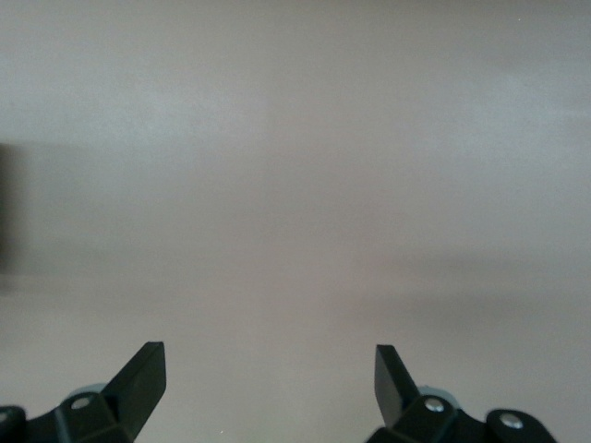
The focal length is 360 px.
- How far away does pixel (540,169) sit from the point where this was shot? In cm, please.
= 54.2
- Could you estimate how far pixel (390,111) is from the camera? In cm, please.
= 53.8
- How far is pixel (404,66) from me, looking through this camera? In cm, please.
= 52.8
- What is the depth value of pixel (299,48)? In cm, please.
= 52.9
- In this picture, how far from the camera is pixel (560,253)? In cm, please.
= 56.0
- Tell me the distance from the viewpoint to pixel (201,53). In cm, please.
= 53.5
